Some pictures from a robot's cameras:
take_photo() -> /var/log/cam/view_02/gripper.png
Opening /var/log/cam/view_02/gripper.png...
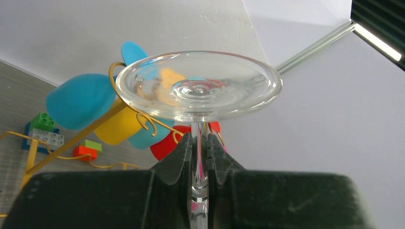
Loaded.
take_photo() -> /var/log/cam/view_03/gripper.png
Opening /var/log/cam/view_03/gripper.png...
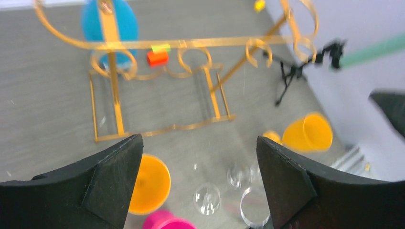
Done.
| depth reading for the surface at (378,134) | 654mm |
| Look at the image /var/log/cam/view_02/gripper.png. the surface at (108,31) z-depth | 560mm |
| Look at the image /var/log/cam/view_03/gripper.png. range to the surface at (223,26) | 686mm |
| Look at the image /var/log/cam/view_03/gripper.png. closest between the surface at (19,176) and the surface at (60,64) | the surface at (19,176) |
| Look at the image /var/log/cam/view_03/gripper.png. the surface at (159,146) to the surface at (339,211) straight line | 461mm |
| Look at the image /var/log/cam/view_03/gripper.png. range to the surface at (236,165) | 548mm |
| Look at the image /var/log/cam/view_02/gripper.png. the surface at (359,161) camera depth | 678mm |
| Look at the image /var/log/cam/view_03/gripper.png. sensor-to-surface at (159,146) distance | 496mm |
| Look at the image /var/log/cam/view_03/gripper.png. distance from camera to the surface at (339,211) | 61mm |
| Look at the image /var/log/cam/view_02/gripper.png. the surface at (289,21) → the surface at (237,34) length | 210mm |
